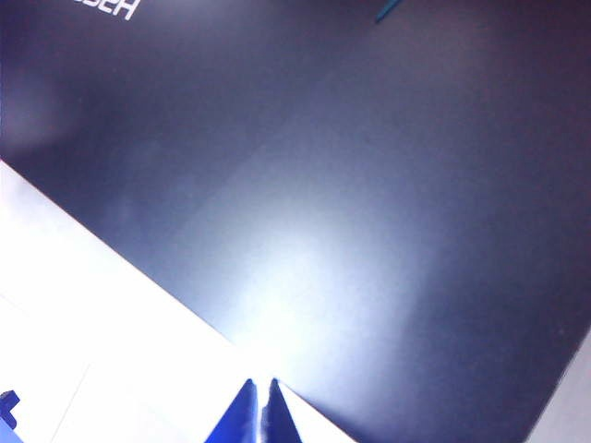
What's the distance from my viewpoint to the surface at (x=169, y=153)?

about 13.7 cm

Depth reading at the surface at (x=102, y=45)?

about 16.2 cm

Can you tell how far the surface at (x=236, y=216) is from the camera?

about 12.2 cm

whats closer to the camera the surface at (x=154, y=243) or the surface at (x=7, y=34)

the surface at (x=154, y=243)

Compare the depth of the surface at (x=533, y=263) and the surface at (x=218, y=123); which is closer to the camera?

the surface at (x=533, y=263)

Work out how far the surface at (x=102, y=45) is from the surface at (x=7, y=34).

about 6.4 cm

